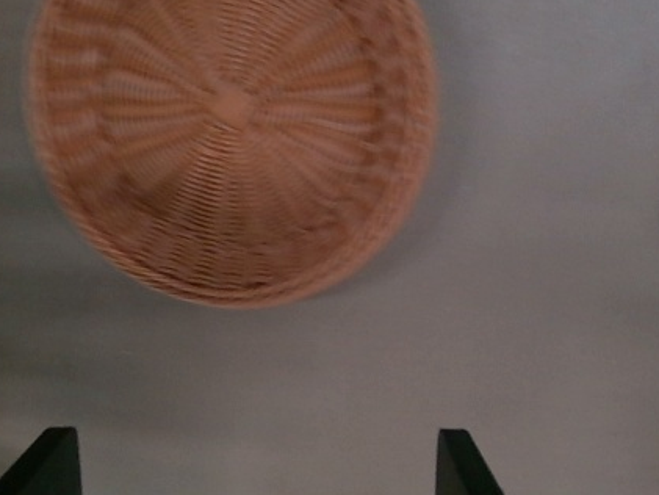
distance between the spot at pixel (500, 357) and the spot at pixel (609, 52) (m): 0.250
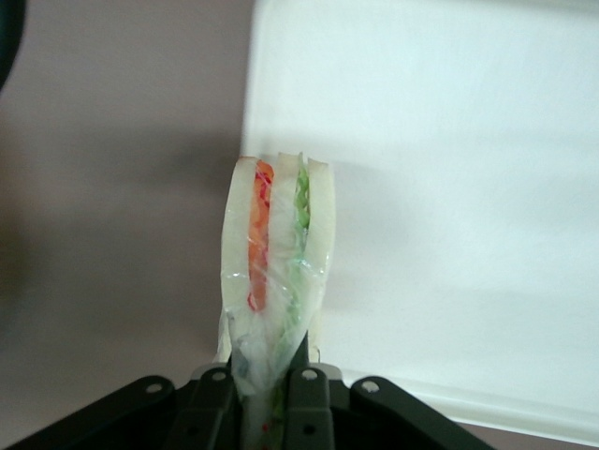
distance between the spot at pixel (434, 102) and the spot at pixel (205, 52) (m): 0.139
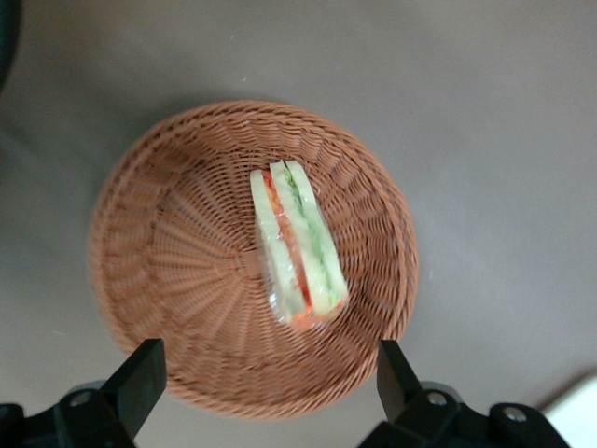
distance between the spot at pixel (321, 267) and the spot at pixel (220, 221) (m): 0.139
